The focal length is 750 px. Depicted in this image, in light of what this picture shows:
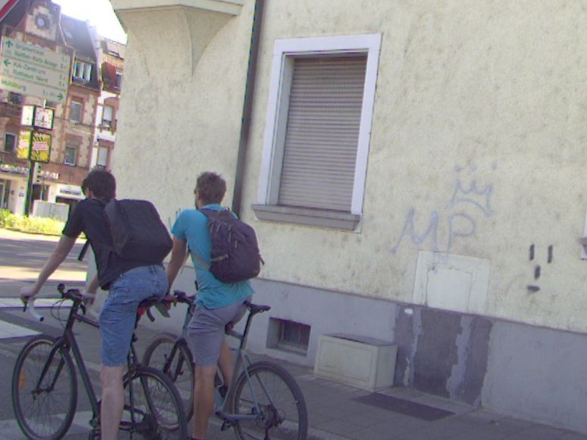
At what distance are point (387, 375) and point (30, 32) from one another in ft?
207

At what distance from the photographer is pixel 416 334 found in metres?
7.48

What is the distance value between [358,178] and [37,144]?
2992 centimetres

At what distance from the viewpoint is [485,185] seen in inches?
285

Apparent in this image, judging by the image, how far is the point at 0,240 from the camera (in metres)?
27.6

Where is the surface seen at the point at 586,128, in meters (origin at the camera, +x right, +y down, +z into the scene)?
(2.67, -0.81, 6.58)

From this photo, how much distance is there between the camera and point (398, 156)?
7915mm

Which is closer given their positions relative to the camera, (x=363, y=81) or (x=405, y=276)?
(x=405, y=276)

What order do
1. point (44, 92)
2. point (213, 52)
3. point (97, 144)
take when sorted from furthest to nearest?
point (97, 144)
point (44, 92)
point (213, 52)

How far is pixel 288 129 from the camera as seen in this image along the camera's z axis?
9084 millimetres

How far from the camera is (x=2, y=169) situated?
61856mm

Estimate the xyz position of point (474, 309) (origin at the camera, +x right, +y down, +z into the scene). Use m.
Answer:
(1.79, 0.84, 7.18)

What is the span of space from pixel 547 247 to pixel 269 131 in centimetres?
373

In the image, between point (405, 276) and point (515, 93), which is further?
point (405, 276)

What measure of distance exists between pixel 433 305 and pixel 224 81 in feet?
13.1

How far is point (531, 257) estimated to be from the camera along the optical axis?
268 inches

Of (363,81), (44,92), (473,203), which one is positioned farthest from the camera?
(44,92)

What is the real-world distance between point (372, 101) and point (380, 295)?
79.2 inches

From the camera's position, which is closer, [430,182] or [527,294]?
[527,294]

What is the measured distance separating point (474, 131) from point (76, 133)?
65.0 metres

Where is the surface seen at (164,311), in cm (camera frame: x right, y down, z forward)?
(-75, 54, 466)

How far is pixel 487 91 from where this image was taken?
23.8 feet

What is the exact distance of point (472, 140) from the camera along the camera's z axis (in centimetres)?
734
